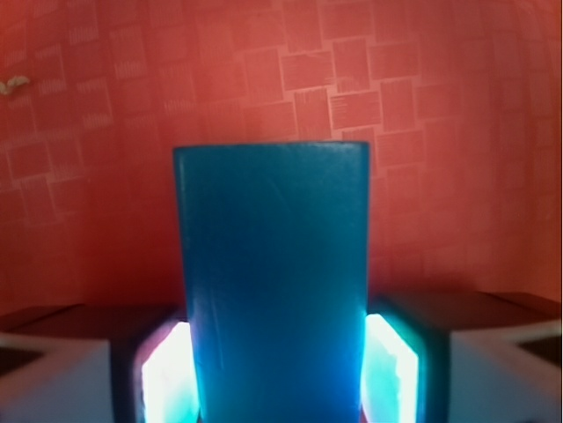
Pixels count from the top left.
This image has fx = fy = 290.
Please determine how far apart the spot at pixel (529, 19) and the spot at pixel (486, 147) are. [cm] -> Best guess: 3.5 cm.
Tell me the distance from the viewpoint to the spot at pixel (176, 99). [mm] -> I'd estimate 61 mm.
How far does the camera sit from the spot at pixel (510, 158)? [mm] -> That's 66 mm.
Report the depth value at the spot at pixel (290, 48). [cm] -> Roughly 6.0 cm.
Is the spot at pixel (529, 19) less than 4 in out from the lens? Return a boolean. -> True
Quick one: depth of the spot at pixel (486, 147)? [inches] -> Looks like 2.6 in.
